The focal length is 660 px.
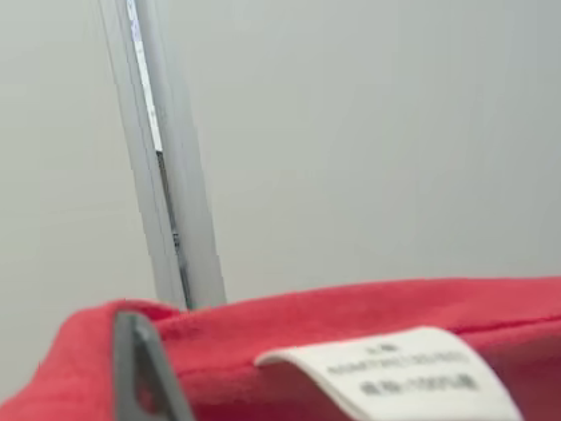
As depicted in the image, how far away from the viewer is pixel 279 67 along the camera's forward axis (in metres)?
0.761

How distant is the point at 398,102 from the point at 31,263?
17.66 inches

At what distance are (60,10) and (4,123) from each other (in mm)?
133

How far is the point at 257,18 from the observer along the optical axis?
0.755 m

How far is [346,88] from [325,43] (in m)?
0.055

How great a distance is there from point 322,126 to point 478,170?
0.642 feet

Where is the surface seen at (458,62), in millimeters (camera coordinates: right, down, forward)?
(195, -166, 833)

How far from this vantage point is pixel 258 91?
75.3 centimetres

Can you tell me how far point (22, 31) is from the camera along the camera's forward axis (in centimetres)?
65.1

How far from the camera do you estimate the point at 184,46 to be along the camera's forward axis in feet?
2.396

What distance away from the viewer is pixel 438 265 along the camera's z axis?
800 mm

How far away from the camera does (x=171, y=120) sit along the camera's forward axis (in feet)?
2.351

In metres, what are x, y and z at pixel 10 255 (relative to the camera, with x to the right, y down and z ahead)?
(-0.267, 0.042, 0.618)

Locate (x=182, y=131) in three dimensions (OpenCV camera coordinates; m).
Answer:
(-0.106, -0.086, 0.720)

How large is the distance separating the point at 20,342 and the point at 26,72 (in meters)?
0.276

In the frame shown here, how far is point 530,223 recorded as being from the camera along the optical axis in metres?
0.858

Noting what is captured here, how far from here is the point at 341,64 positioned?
783 millimetres

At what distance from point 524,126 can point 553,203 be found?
9.9 cm
